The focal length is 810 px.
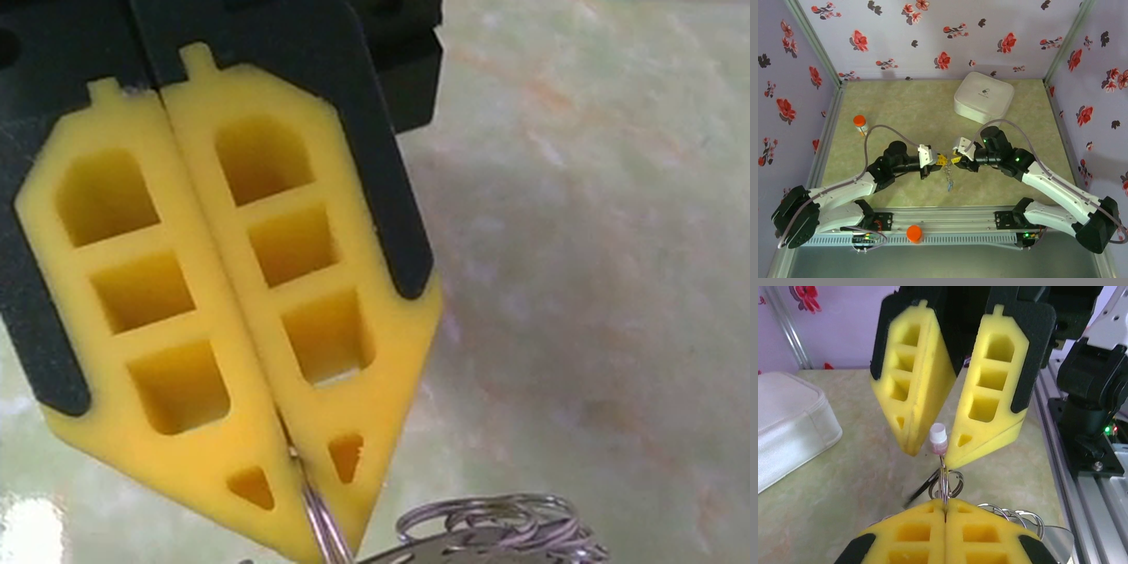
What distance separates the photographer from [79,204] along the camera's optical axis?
0.338ft

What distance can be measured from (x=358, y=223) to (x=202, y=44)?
2.9cm

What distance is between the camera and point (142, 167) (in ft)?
0.33

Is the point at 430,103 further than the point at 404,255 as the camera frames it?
Yes

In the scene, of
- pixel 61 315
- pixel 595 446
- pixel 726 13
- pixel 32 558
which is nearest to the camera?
pixel 61 315

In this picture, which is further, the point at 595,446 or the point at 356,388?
the point at 595,446

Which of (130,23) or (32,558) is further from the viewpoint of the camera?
(32,558)

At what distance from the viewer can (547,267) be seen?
1.243 feet

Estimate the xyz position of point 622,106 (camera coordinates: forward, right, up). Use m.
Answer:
(0.445, 0.136, 0.096)

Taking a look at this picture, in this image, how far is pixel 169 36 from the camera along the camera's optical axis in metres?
0.10

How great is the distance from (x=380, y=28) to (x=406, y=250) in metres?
0.06

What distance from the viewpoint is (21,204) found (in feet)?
0.33

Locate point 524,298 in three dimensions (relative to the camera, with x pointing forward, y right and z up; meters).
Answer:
(0.368, 0.069, -0.008)

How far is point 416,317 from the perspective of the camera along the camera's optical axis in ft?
0.35

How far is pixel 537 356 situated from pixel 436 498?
0.08 metres

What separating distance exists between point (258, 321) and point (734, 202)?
0.36 meters

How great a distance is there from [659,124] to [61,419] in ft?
1.33

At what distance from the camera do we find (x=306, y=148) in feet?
0.34

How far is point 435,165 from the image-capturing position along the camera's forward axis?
41.6cm

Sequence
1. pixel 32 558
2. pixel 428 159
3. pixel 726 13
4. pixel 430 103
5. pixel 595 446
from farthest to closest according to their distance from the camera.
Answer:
pixel 726 13 > pixel 428 159 > pixel 595 446 > pixel 32 558 > pixel 430 103

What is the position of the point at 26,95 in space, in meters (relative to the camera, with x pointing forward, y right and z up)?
(0.102, -0.042, 0.022)

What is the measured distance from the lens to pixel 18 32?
105 mm

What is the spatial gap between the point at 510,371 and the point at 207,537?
141mm
